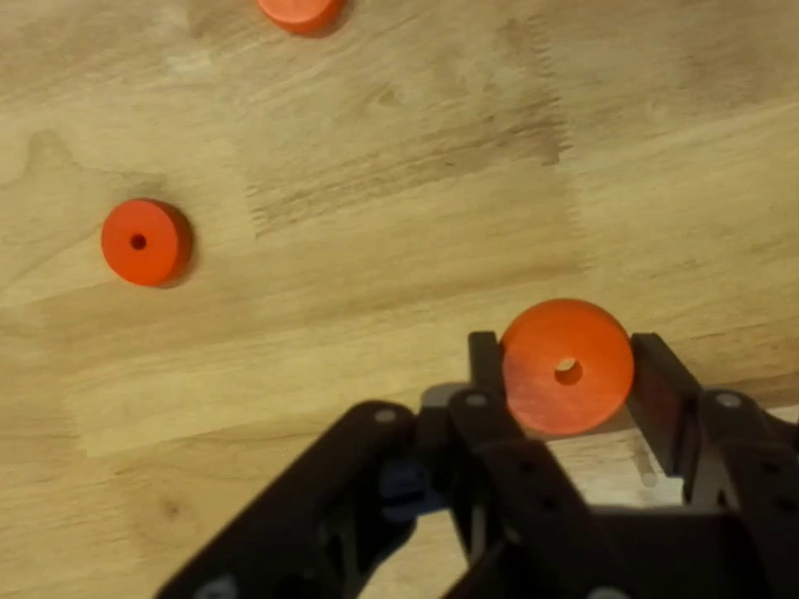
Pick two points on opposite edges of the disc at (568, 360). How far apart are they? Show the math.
Physical size ≈ 3.5 cm
Opposite edges: (568, 299), (568, 435)
Size in the image = 435 − 299 = 136 px
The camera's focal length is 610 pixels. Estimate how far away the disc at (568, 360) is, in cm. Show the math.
Depth = focal length × physical size ÷ size in the image = 610 × 3.5 ÷ 136 = 15.7 cm
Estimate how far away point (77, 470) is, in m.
0.28
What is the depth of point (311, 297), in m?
0.26
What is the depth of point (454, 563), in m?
0.27
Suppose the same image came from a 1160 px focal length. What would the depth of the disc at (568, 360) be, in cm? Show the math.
Depth = focal length × physical size ÷ size in the image = 1160 × 3.5 ÷ 136 = 29.9 cm
